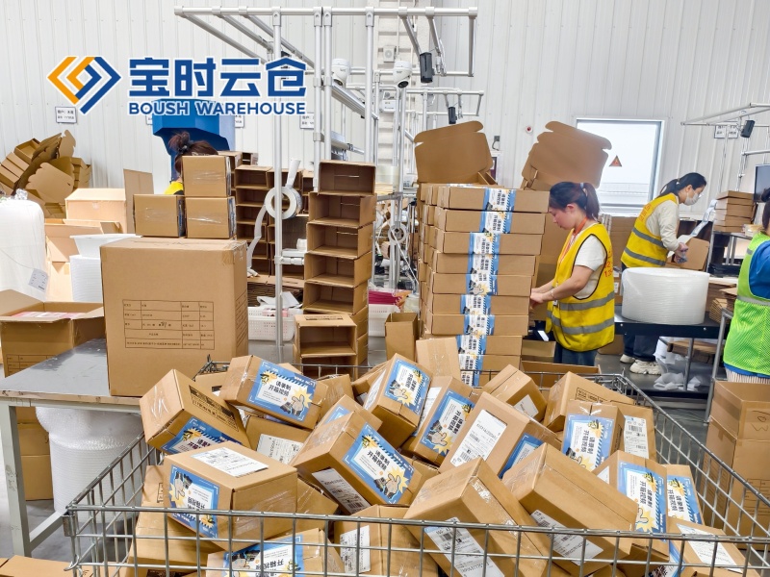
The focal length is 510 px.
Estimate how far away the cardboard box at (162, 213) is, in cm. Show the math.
Endpoints: (134, 215), (185, 215)
Actual size ≈ 20.2 cm
Apparent size = 185 - 134 = 51 px
Distance from the camera = focal length * actual size / apparent size = 510 * 20.2 / 51 = 202.0 cm
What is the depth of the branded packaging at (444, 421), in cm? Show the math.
Endpoints: (458, 379), (422, 460)
Actual size ≈ 21.8 cm
Apparent size = sqrt((458 - 422)^2 + (460 - 379)^2) = 89 px
Distance from the camera = focal length * actual size / apparent size = 510 * 21.8 / 89 = 124.9 cm
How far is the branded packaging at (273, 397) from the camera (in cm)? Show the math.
Endpoints: (225, 374), (321, 408)
Actual size ≈ 25.7 cm
Apparent size = sqrt((321 - 225)^2 + (408 - 374)^2) = 102 px
Distance from the camera = focal length * actual size / apparent size = 510 * 25.7 / 102 = 128.5 cm
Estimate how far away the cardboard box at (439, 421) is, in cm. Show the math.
Endpoints: (459, 380), (422, 459)
Actual size ≈ 21.7 cm
Apparent size = sqrt((459 - 422)^2 + (459 - 380)^2) = 87 px
Distance from the camera = focal length * actual size / apparent size = 510 * 21.7 / 87 = 127.2 cm
